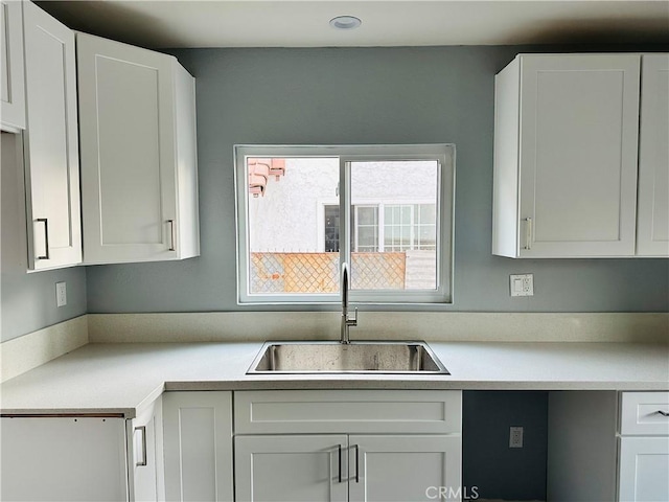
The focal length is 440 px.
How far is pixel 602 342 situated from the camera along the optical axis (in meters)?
2.13

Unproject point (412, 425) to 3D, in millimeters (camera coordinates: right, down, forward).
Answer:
(286, 639, 1625)

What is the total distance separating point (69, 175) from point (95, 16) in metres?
0.70

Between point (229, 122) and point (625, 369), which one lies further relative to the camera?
point (229, 122)

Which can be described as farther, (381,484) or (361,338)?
(361,338)

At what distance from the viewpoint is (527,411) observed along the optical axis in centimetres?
220

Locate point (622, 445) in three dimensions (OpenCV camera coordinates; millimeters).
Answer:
(1031, 694, 1585)

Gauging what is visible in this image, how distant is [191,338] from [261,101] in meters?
1.20

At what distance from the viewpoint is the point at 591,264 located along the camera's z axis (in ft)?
7.04

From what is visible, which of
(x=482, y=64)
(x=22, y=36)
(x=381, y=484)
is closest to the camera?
(x=22, y=36)

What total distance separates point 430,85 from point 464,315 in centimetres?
112

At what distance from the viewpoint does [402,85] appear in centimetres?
212

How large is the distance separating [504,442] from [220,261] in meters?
1.68

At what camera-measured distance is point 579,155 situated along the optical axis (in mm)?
1817

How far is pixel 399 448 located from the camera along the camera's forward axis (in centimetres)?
163

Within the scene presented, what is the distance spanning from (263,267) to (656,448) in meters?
1.78

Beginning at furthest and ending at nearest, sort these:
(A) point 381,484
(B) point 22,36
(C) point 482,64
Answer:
(C) point 482,64, (A) point 381,484, (B) point 22,36

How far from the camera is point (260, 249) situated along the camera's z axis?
2.27 m

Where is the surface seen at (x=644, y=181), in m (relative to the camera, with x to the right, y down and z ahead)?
(1.27, -0.29, 1.82)

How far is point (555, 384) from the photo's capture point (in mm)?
1584

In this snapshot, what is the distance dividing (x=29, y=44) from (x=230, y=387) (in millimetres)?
1298

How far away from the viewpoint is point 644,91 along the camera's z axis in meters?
1.79

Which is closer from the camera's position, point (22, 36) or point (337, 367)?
point (22, 36)
